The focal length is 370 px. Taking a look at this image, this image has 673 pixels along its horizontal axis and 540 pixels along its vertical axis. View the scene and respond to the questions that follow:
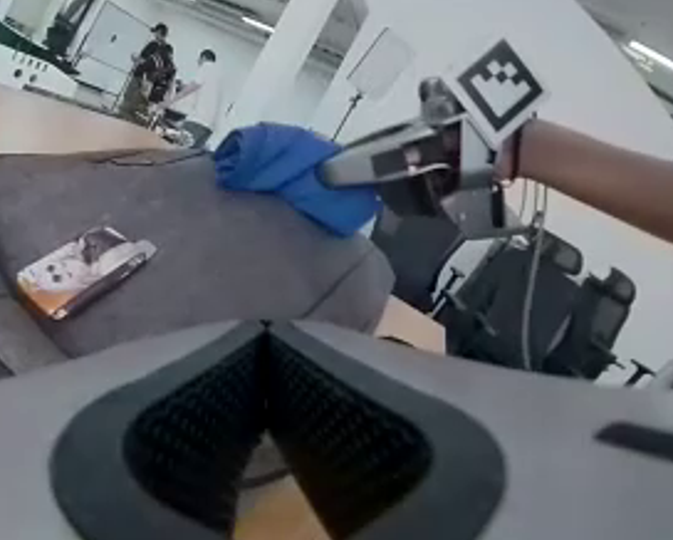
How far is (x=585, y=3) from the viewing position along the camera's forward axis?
389.3 cm

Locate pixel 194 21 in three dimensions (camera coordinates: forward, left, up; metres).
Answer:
(3.969, 1.863, 3.260)

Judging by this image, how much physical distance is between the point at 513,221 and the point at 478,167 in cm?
8.2

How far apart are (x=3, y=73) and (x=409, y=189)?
408.6cm

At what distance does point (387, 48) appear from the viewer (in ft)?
6.294

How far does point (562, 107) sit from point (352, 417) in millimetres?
3319

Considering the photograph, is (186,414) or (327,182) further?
(327,182)

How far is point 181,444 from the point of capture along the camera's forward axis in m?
0.078

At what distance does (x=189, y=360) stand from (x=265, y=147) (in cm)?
24.2

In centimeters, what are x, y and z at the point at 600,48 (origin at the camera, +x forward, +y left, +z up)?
(247.2, -225.9, 157.7)

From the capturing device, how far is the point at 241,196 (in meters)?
0.301

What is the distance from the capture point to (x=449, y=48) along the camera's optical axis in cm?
270.5

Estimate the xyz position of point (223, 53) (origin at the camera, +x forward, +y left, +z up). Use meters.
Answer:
(4.097, 1.417, 2.748)

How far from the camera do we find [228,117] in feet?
7.779

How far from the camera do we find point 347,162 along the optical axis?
0.989 ft

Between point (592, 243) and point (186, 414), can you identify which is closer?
point (186, 414)

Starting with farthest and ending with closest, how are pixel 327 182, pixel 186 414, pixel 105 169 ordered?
pixel 327 182 → pixel 105 169 → pixel 186 414

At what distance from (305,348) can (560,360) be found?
259.8cm

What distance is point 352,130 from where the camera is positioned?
2.902 m

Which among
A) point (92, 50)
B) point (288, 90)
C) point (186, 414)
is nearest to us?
point (186, 414)

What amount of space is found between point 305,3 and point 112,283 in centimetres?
268.9

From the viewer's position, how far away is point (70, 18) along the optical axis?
130.21 inches

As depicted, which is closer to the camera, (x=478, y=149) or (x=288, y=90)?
(x=478, y=149)
